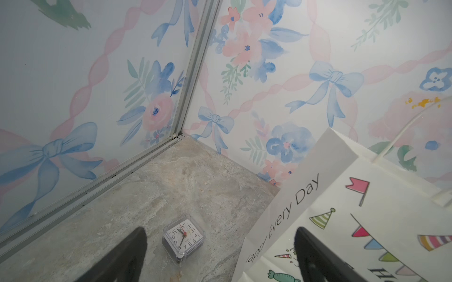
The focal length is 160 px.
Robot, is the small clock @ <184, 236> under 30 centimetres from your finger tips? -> Yes
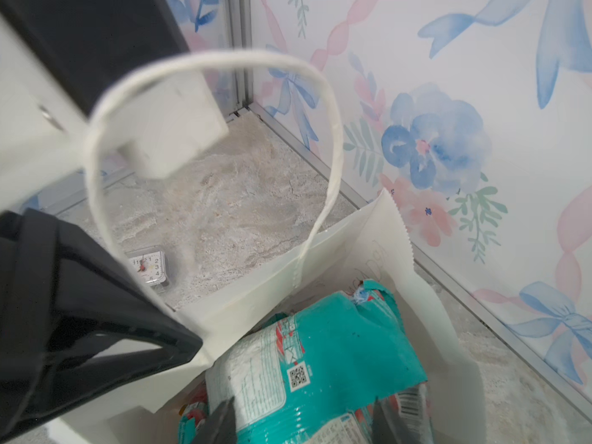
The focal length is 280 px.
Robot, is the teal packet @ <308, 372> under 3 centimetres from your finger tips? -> No
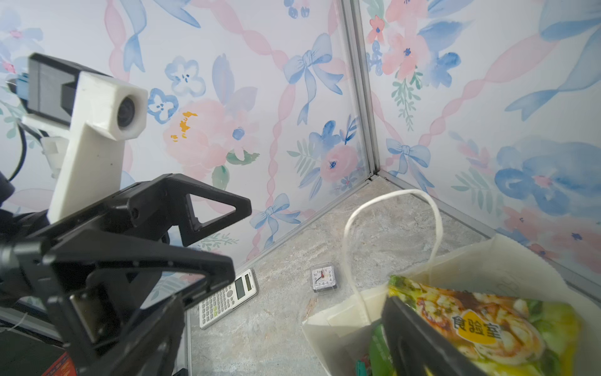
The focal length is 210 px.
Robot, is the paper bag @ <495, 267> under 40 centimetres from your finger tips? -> Yes
